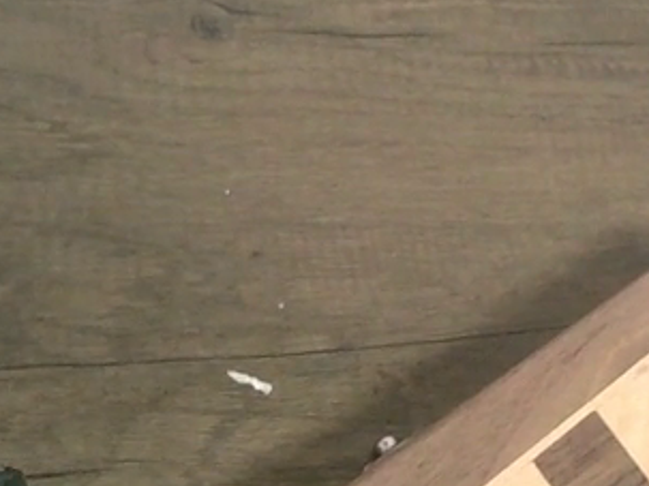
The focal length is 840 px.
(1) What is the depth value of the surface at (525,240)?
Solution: 32.6 centimeters
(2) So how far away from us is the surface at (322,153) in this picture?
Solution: 31.9 centimeters
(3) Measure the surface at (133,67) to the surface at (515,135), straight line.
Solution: 15.7 centimeters
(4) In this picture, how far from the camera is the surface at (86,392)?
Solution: 25.6 centimeters
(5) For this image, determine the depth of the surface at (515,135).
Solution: 34.9 centimeters
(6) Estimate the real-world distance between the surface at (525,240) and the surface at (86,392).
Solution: 17.2 centimeters
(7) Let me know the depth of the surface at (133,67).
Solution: 31.3 centimeters
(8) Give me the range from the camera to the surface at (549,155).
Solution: 35.0 centimeters
